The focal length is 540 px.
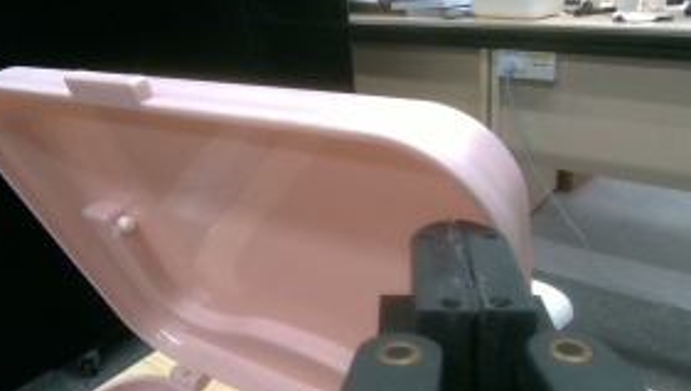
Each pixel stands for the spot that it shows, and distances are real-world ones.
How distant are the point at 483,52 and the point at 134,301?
57.24 inches

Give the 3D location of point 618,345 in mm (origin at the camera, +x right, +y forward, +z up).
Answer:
(711, 1303, -390)

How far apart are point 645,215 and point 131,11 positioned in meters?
1.783

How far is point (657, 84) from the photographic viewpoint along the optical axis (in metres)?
1.296

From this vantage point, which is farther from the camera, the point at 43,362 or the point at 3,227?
the point at 43,362

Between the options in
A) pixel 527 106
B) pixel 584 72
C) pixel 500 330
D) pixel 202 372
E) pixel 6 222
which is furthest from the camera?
pixel 527 106

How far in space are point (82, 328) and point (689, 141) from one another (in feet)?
5.466

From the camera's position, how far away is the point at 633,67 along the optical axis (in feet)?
4.328

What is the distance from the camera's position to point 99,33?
1.206 meters

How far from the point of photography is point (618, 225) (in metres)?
1.849

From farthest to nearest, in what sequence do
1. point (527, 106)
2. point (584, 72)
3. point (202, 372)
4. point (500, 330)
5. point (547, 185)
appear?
point (547, 185)
point (527, 106)
point (584, 72)
point (202, 372)
point (500, 330)

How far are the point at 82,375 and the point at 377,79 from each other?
4.246 feet

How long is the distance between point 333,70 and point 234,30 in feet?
0.794

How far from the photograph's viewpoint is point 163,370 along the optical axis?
0.472 metres

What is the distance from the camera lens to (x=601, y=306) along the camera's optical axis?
4.770 feet

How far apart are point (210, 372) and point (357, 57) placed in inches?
67.99

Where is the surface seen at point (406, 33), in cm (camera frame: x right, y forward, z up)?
(18.3, 157.5, 47.1)

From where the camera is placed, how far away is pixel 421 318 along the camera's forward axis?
7.6 centimetres

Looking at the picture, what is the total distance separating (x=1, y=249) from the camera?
126.5 centimetres

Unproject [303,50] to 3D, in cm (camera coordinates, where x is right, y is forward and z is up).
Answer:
(-9.6, 133.4, 34.9)

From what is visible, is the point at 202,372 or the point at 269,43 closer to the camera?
the point at 202,372

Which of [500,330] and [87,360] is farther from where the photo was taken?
[87,360]

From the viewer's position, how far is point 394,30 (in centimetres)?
159.9
